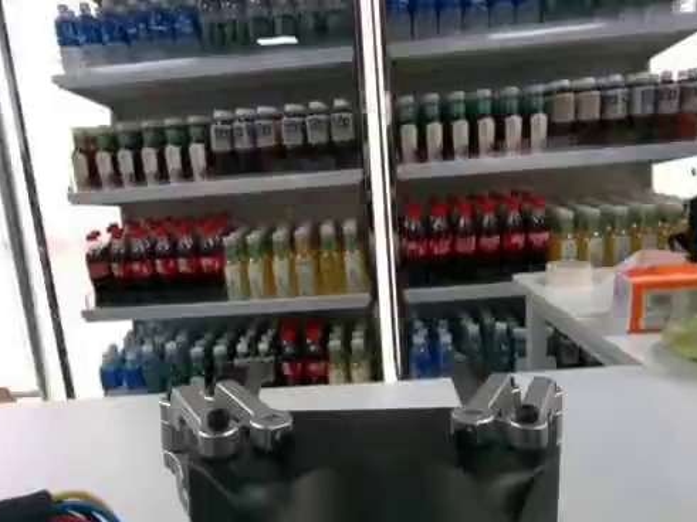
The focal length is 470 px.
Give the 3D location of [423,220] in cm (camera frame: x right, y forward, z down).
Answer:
(21.9, 138.2, -11.7)

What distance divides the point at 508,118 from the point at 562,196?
1.454 ft

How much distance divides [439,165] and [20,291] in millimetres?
1940

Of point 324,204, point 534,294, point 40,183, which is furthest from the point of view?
point 40,183

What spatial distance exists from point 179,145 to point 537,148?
3.445 feet

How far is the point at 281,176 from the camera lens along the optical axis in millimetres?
1344

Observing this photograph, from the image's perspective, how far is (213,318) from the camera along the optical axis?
5.431 feet

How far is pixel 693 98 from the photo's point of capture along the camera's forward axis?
129.8cm

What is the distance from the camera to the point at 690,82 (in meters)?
1.291

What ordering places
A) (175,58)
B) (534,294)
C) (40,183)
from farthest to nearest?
(40,183)
(175,58)
(534,294)

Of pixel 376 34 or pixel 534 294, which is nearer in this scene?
pixel 534 294

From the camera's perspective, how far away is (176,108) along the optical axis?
165.7cm

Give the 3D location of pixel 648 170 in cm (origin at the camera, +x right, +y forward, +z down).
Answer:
(103.4, 162.3, -31.0)

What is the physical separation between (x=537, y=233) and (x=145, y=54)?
127.9 cm

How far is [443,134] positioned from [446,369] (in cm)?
69.0

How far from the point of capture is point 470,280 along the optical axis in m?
1.373

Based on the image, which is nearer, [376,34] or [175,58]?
[376,34]

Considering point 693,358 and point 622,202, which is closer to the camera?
point 693,358

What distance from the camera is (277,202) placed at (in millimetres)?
1687

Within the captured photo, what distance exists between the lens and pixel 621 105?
4.315 feet

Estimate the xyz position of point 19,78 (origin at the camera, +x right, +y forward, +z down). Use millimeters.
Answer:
(-1370, 1940, -756)

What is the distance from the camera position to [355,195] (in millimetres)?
1693

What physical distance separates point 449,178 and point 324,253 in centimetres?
51.3
